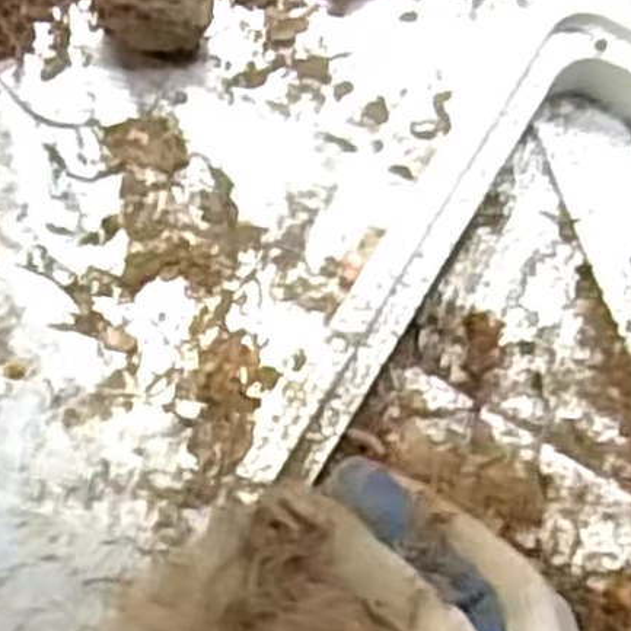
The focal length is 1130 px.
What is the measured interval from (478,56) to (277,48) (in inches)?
3.67

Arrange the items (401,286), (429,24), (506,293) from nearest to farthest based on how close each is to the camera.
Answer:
(401,286), (506,293), (429,24)

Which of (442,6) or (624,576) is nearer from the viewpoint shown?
(624,576)

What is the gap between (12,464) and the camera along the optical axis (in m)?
0.460

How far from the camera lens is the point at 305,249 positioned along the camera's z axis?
490 millimetres

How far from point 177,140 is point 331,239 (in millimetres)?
82

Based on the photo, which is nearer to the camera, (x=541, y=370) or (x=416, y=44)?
(x=541, y=370)

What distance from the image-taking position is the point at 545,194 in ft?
1.600

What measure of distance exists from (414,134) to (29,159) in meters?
0.172

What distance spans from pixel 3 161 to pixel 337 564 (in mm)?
294

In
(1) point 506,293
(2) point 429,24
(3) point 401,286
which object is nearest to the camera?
(3) point 401,286

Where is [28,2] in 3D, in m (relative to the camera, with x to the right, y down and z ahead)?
(-0.133, -0.145, 0.508)

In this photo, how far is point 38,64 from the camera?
0.499 m

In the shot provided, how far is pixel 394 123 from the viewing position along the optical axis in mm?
508

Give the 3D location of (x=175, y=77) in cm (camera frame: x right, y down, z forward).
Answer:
(-6.3, -10.8, 50.4)

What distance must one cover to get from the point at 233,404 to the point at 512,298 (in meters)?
0.124

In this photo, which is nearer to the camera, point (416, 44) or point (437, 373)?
point (437, 373)

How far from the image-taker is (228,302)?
483mm

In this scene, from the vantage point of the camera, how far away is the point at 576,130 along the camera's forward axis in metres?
0.494

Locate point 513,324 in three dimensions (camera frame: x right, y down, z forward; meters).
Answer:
(0.082, 0.003, 0.472)

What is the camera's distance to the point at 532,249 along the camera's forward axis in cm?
48.1

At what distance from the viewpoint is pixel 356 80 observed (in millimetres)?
512

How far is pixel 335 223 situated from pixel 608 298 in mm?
119
